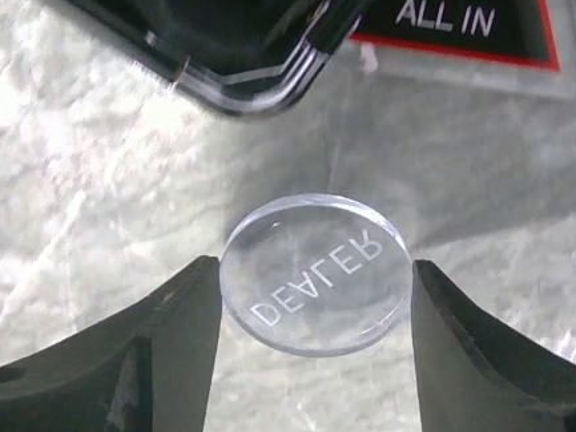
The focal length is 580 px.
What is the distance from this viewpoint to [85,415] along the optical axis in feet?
0.221

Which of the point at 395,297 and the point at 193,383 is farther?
the point at 395,297

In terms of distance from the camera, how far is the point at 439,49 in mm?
123

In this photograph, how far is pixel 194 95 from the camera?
0.095 m

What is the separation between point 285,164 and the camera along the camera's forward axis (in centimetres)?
14.6

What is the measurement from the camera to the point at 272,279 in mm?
157

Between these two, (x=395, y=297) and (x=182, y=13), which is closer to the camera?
(x=182, y=13)

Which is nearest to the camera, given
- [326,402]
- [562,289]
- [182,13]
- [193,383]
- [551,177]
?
[182,13]

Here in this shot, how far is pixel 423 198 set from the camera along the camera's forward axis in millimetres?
149

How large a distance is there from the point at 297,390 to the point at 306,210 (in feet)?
0.252

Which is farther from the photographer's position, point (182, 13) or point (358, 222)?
point (358, 222)

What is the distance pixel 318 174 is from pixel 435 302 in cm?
5.3

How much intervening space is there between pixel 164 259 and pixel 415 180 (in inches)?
2.93

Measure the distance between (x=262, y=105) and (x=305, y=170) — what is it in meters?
0.052

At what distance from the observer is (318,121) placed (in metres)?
0.139

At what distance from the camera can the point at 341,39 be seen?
9.0cm

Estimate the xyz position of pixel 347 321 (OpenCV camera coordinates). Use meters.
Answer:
(0.017, 0.029, 0.161)

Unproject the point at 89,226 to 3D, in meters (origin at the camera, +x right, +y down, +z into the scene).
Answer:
(-0.054, 0.003, 0.163)

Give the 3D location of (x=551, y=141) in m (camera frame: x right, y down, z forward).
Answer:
(0.065, -0.018, 0.137)

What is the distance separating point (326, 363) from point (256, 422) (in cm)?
4.0

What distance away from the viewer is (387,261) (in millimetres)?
154

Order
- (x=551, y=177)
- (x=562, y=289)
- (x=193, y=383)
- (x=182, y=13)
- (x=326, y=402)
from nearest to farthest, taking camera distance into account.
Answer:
(x=182, y=13)
(x=193, y=383)
(x=551, y=177)
(x=562, y=289)
(x=326, y=402)

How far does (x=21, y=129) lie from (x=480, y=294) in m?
0.132
